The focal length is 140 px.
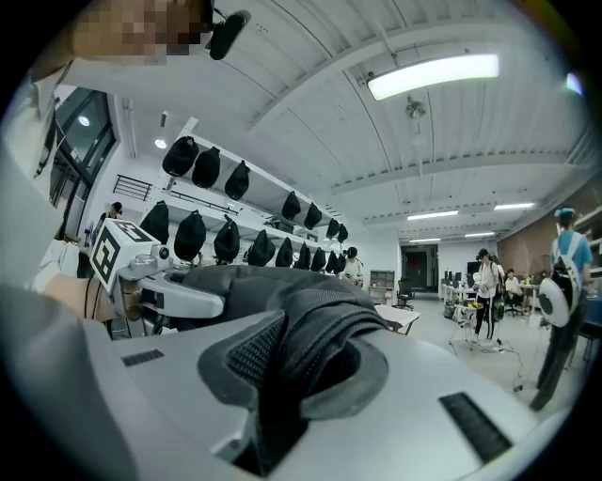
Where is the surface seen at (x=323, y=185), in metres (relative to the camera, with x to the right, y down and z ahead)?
(0.493, -1.165, 2.819)

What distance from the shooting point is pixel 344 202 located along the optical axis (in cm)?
340.0

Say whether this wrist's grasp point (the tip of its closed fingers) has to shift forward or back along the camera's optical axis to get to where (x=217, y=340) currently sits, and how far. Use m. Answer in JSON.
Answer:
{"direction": "back", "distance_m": 0.046}

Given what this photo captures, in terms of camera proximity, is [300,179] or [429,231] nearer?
[300,179]

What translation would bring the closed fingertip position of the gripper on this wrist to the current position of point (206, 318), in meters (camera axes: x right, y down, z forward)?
(-0.091, 0.028, 0.017)

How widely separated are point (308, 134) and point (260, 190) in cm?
116.5

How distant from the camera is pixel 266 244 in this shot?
0.90 metres

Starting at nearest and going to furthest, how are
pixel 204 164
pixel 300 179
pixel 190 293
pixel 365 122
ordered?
pixel 190 293, pixel 204 164, pixel 365 122, pixel 300 179

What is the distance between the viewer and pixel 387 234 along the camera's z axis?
14.387 feet

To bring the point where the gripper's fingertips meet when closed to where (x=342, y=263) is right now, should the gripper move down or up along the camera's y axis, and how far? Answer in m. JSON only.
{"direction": "down", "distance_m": 0.218}

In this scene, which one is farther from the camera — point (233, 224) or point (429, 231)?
point (429, 231)

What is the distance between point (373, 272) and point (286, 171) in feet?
13.66

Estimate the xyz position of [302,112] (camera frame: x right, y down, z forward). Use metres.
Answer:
(0.035, -1.518, 1.325)

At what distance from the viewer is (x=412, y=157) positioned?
1.64 m

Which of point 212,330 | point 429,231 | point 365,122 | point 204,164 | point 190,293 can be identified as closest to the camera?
point 212,330

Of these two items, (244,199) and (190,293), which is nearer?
(190,293)

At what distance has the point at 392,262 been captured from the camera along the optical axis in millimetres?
4161

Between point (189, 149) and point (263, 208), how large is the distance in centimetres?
111.4

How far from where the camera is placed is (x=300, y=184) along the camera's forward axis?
280.0cm

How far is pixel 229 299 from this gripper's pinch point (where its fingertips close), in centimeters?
7.6

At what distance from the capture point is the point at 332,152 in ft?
6.33

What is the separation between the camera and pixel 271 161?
2199mm

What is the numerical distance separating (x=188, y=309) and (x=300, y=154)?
2405 millimetres

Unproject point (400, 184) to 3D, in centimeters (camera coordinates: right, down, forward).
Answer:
(199.7, -112.6, 235.7)

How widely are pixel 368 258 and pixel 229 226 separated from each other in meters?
4.77

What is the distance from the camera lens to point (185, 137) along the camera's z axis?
1.782ft

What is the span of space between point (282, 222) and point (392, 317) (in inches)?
66.61
